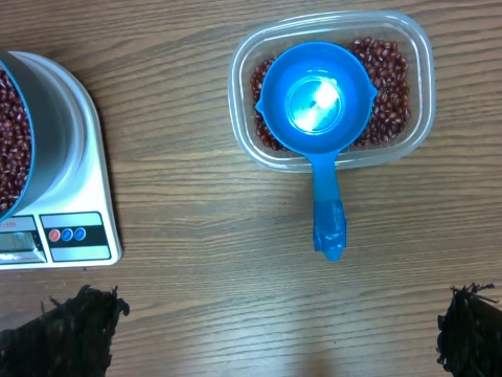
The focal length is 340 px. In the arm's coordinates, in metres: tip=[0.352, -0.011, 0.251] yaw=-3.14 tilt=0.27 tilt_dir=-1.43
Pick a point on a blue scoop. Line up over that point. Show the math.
Blue scoop: pixel (318, 89)
Going straight down, the gripper lands at: (294, 181)
Gap right in the image ≈ 0.020 m
Gap up in the image ≈ 0.087 m
Image right, in the arm's axes = (cos(yaw), sin(yaw)) = (cos(-3.14), sin(-3.14)) = (-1.000, -0.002)
Image up, in the arm's axes = (-sin(yaw), cos(yaw)) = (0.002, -1.000)
Move = gap right × image right + gap up × image up = 0.020 × (-1.000, -0.002) + 0.087 × (0.002, -1.000) = (-0.020, -0.087) m
Goal = tip + move = (0.352, -0.011) + (-0.020, -0.087) = (0.332, -0.098) m
Length of the move = √((-0.020)² + (-0.087)²) = 0.089 m
Lined up before moving (within 0.02 m)? 0.089 ≥ 0.02, so no
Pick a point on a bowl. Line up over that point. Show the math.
Bowl: pixel (336, 26)
Going straight down, the gripper lands at: (294, 181)
Gap right in the image ≈ 0.031 m
Gap up in the image ≈ 0.131 m
Image right, in the arm's axes = (cos(yaw), sin(yaw)) = (cos(-3.14), sin(-3.14)) = (-1.000, -0.002)
Image up, in the arm's axes = (-sin(yaw), cos(yaw)) = (0.002, -1.000)
Move = gap right × image right + gap up × image up = 0.031 × (-1.000, -0.002) + 0.131 × (0.002, -1.000) = (-0.031, -0.131) m
Goal = tip + move = (0.352, -0.011) + (-0.031, -0.131) = (0.321, -0.142) m
Length of the move = √((-0.031)² + (-0.131)²) = 0.135 m
Lined up before moving (within 0.02 m)? 0.135 ≥ 0.02, so no
